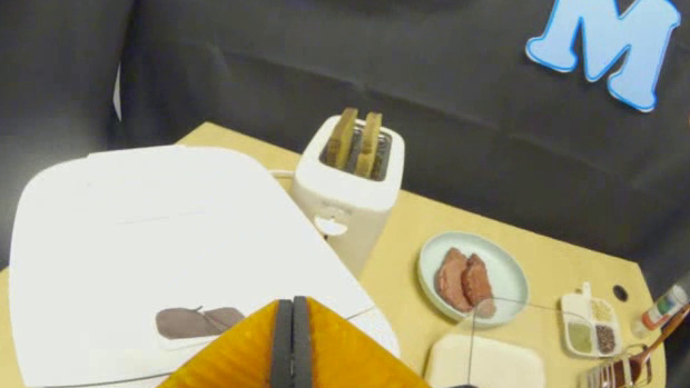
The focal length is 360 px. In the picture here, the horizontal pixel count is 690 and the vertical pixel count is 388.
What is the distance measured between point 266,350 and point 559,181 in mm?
834

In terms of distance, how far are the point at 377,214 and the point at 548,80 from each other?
0.502 m

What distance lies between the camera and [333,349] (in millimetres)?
115

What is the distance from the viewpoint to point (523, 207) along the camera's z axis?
0.805 meters

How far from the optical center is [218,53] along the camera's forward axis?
0.712 meters

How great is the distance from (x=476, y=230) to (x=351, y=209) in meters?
0.406

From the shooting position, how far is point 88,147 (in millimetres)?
757

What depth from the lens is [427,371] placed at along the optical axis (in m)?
0.382

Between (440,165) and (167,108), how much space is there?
2.327ft

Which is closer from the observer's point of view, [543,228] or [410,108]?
[410,108]

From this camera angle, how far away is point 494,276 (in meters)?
0.594

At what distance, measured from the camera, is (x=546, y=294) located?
0.594 m

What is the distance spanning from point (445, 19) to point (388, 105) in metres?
0.238

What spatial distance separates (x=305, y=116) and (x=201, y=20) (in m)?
0.354

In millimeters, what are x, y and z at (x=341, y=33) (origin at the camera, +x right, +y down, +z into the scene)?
(2, -363, 648)

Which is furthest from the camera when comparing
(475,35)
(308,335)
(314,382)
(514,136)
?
(514,136)

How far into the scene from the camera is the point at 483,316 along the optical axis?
0.420 metres

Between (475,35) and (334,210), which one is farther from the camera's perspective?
(475,35)

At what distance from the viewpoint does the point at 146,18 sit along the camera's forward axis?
0.675m

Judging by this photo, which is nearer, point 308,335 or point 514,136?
point 308,335

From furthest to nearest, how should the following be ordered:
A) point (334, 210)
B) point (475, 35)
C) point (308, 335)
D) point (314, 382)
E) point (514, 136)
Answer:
1. point (514, 136)
2. point (475, 35)
3. point (334, 210)
4. point (308, 335)
5. point (314, 382)

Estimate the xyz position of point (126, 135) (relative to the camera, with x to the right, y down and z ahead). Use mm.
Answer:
(-659, -189, 912)

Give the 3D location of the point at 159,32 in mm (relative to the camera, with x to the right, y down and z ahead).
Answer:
(-446, -444, 696)
